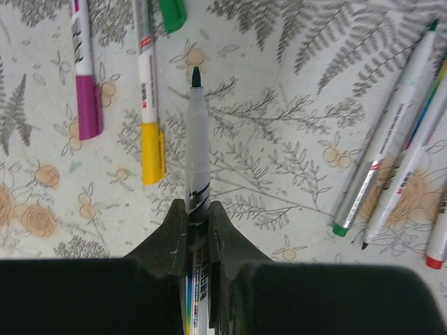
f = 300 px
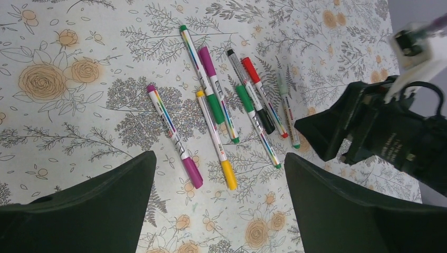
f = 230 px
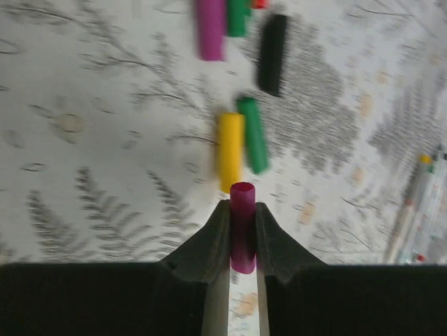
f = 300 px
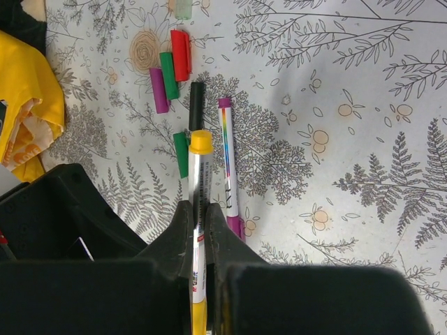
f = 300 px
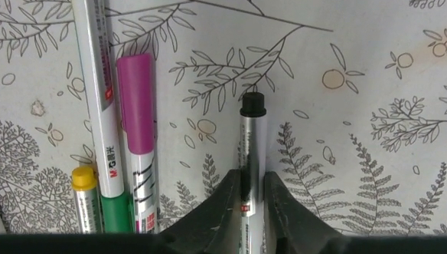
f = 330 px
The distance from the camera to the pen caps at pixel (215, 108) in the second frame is 12.2 inches.
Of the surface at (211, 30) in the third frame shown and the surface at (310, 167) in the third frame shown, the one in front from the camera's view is the surface at (211, 30) in the third frame shown.
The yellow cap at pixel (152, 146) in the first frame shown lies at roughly 7.6 inches from the camera.
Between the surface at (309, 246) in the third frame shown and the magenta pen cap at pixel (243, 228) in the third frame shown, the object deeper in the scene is the surface at (309, 246) in the third frame shown.
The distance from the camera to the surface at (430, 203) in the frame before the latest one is 7.7 inches.
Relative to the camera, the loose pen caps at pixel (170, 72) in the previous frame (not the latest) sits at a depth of 10.2 inches.
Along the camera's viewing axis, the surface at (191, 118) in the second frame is 12.0 inches out.
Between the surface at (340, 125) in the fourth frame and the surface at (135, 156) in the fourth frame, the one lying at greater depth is the surface at (135, 156) in the fourth frame.
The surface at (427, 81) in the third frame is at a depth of 10.6 inches.
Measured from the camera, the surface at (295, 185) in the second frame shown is 5.0 inches away.
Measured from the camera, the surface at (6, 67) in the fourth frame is 12.6 inches away.
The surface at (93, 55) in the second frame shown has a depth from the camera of 10.1 inches.
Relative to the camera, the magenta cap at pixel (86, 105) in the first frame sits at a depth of 7.3 inches.
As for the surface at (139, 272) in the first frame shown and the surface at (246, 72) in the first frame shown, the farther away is the surface at (246, 72) in the first frame shown.
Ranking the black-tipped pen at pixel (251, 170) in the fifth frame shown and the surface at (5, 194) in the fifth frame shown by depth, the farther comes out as the surface at (5, 194) in the fifth frame shown.
